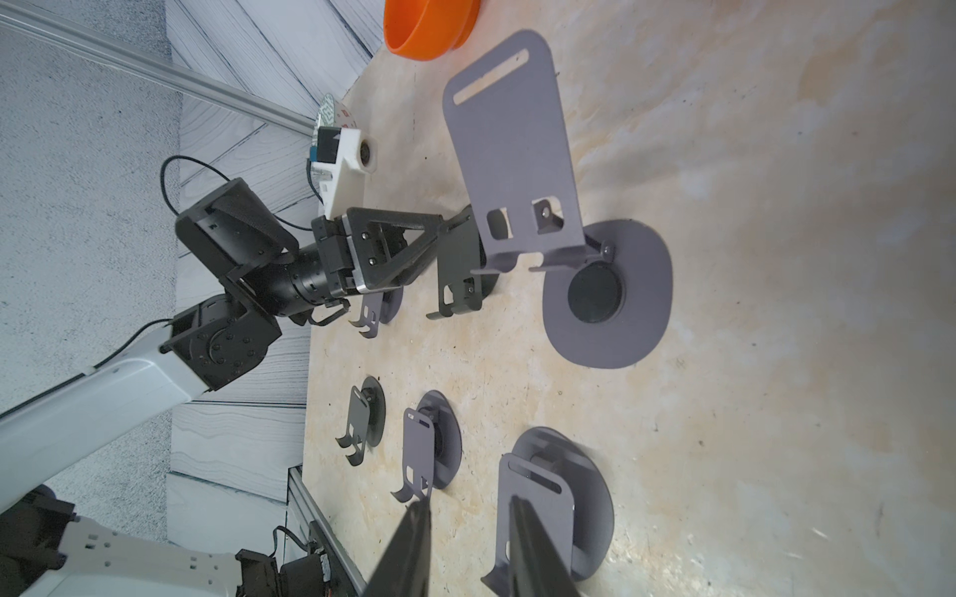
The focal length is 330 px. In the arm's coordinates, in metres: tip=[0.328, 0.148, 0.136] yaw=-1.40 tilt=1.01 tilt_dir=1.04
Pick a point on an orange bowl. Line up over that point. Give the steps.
Orange bowl: at (426, 26)
Going straight down, the gripper lands at: (660, 443)
Gap right in the image: about -0.143 m
Gap up in the image: about 0.299 m
Image right, in the arm's axes = (cos(yaw), sin(yaw)) = (cos(-1.40), sin(-1.40)) = (0.170, -0.985)
Image up, in the arm's axes = (-sin(yaw), cos(yaw)) = (0.985, 0.170)
Move = gap right * image right + gap up * image up = -0.143 * (0.170, -0.985) + 0.299 * (0.985, 0.170) = (0.270, 0.192) m
Target = tip + move = (0.328, 0.148) + (0.270, 0.192) = (0.598, 0.340) m
Length of the move = sqrt(0.270^2 + 0.192^2) = 0.331 m
Lined up already (within 0.02 m)? 0.331 >= 0.02, so no
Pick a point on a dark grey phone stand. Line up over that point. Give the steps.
Dark grey phone stand: at (609, 278)
Going straight down, the gripper lands at: (660, 443)
Gap right in the image: about -0.020 m
Gap up in the image: about 0.084 m
Image right, in the arm's axes = (cos(yaw), sin(yaw)) = (cos(-1.40), sin(-1.40)) = (0.170, -0.985)
Image up, in the arm's axes = (-sin(yaw), cos(yaw)) = (0.985, 0.170)
Move = gap right * image right + gap up * image up = -0.020 * (0.170, -0.985) + 0.084 * (0.985, 0.170) = (0.079, 0.034) m
Target = tip + move = (0.328, 0.148) + (0.079, 0.034) = (0.407, 0.182) m
Length of the move = sqrt(0.079^2 + 0.034^2) = 0.086 m
Lined up already (within 0.02 m)? 0.086 >= 0.02, so no
